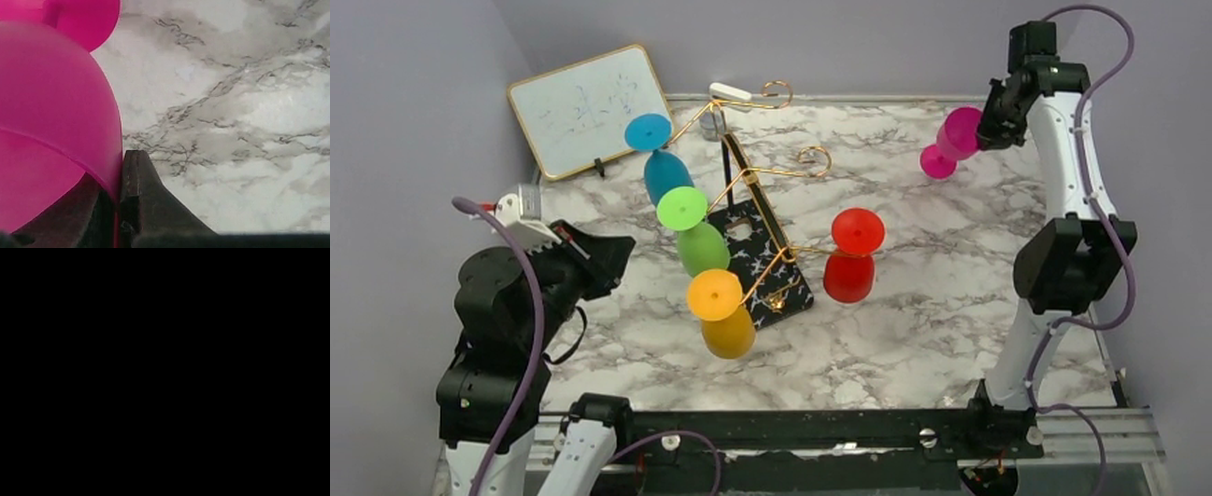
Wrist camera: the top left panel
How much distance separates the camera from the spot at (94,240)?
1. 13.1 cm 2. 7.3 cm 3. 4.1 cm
2.
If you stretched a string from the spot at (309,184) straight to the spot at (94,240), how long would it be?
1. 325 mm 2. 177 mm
1.
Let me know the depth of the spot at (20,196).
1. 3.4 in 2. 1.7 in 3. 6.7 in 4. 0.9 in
3.
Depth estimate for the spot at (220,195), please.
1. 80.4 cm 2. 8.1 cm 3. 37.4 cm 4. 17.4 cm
3.
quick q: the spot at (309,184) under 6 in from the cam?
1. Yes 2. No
2.
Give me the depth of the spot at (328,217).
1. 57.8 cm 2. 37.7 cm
2.
